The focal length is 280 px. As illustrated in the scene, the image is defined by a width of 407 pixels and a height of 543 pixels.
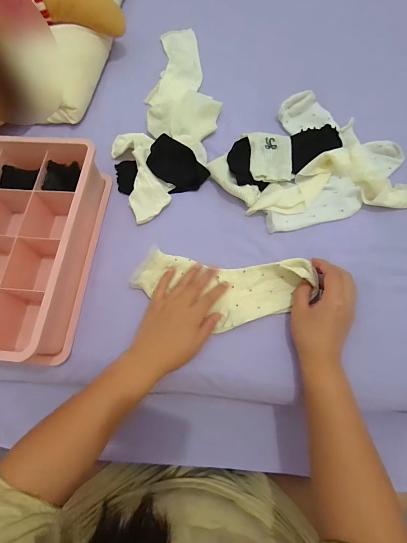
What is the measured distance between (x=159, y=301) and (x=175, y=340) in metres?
0.06

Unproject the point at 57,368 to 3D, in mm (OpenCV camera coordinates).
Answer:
(-194, 129, 378)

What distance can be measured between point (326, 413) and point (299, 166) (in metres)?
0.34

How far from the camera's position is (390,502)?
11.56 inches

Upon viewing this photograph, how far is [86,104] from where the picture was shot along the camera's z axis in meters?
0.50

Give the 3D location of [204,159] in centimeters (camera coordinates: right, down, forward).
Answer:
(0.2, -18.3, 46.6)

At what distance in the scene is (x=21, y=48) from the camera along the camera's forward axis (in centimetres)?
42.7

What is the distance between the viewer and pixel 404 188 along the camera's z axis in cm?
41.9

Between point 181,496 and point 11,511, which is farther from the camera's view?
point 181,496

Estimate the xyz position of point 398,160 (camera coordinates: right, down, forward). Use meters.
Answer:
(0.302, -0.171, 0.440)

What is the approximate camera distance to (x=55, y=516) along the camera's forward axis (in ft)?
0.94

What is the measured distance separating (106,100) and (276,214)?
1.234 ft

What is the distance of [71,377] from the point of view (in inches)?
15.02

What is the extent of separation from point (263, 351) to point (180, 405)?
0.18 meters

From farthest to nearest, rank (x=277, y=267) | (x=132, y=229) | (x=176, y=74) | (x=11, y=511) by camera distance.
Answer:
(x=176, y=74) > (x=132, y=229) > (x=277, y=267) > (x=11, y=511)

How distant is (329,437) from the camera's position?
12.61 inches

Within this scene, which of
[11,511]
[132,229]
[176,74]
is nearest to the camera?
[11,511]

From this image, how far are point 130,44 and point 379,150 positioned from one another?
0.51 m

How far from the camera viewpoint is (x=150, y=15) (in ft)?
1.98

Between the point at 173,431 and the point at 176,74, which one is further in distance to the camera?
the point at 176,74

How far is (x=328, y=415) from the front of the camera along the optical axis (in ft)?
1.06

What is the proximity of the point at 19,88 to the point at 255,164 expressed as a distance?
1.293 ft
